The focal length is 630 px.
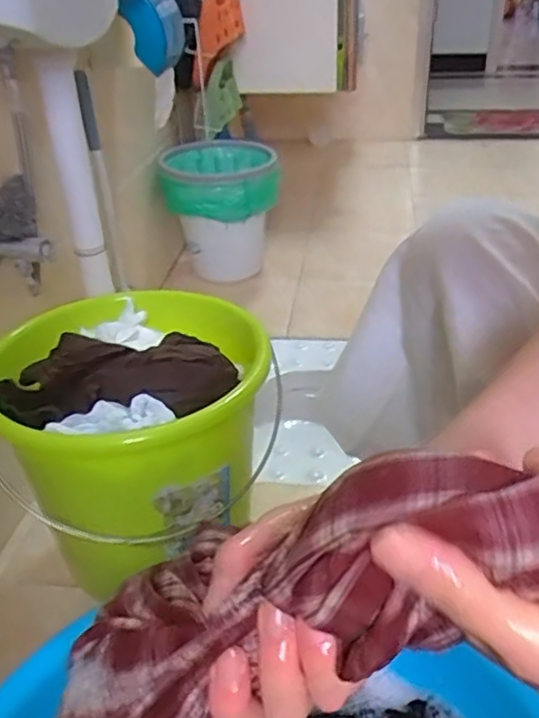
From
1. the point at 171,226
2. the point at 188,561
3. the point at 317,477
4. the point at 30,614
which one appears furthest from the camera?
the point at 171,226

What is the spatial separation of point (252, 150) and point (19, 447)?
3.558 feet

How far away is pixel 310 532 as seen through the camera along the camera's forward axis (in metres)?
0.218

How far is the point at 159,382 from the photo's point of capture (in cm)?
68.1

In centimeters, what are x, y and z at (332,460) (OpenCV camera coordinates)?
(10.0, 16.0, 98.7)

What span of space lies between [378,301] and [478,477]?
0.390 m

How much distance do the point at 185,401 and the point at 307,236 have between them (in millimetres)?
1107

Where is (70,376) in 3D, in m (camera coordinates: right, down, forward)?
(-0.212, 0.019, 0.683)

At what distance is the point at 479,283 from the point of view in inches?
18.62

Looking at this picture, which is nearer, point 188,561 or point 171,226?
point 188,561

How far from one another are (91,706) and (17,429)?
0.377 m

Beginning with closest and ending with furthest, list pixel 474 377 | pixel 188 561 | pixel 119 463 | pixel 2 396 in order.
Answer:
1. pixel 188 561
2. pixel 474 377
3. pixel 119 463
4. pixel 2 396

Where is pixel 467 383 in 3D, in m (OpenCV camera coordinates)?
(0.153, 0.019, 0.478)

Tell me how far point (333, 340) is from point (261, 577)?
1.035 meters

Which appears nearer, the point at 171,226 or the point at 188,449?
the point at 188,449

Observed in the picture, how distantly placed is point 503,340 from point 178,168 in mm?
1090

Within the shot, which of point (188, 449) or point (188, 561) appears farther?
point (188, 449)

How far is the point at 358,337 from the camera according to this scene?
23.94 inches

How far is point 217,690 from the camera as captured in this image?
9.81 inches

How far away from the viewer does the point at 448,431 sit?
1.093 ft

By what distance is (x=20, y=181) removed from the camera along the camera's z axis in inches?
32.46

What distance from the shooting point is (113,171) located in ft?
3.844

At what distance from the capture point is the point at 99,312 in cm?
83.3
